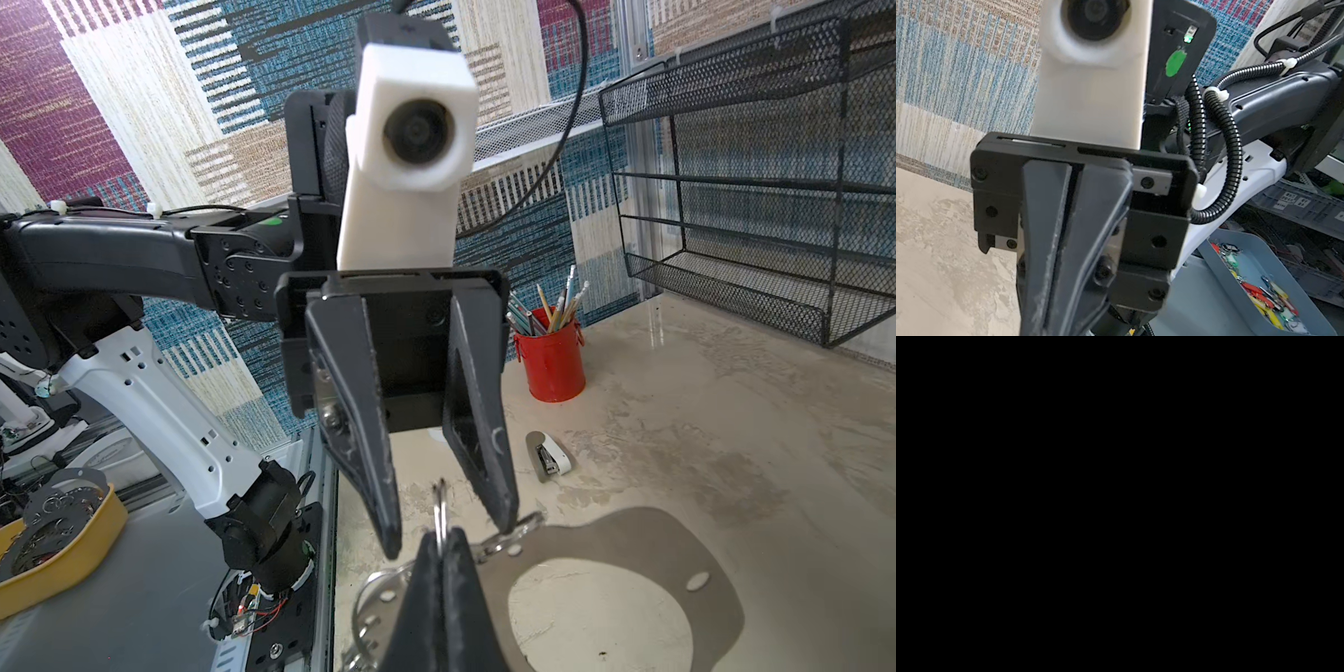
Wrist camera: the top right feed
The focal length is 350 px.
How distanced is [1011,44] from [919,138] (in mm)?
250

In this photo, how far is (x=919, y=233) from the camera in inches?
19.07

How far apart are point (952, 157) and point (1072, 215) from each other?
612mm

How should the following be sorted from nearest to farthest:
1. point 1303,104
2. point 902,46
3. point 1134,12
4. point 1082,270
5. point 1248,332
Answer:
point 1082,270, point 1134,12, point 1303,104, point 902,46, point 1248,332

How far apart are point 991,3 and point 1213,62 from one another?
383 mm

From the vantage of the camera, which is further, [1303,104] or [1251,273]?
[1251,273]

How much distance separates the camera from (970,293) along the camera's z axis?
1.487ft

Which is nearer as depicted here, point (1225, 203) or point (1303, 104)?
point (1225, 203)

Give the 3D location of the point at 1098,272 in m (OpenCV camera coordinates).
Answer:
(-0.010, 0.041, 0.146)

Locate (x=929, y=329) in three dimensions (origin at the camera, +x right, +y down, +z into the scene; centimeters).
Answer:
(-23.3, 18.8, 37.5)

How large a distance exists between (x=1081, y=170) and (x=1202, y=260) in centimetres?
78.5

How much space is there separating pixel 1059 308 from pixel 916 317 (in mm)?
385

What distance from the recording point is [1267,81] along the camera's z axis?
0.410 meters

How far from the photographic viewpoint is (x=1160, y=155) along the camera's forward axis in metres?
0.163

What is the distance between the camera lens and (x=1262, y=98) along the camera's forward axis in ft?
1.239

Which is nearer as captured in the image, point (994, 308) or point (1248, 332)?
point (994, 308)

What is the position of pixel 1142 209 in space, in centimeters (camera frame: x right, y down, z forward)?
(0.9, 1.8, 16.3)

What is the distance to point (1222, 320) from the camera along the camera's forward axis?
2.368ft

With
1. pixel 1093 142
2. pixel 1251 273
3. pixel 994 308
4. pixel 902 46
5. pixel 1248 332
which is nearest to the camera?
pixel 1093 142

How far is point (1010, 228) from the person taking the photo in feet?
0.512

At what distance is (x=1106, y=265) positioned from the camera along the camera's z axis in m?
0.147

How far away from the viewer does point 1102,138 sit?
0.165 meters

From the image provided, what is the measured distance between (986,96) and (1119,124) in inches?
20.52
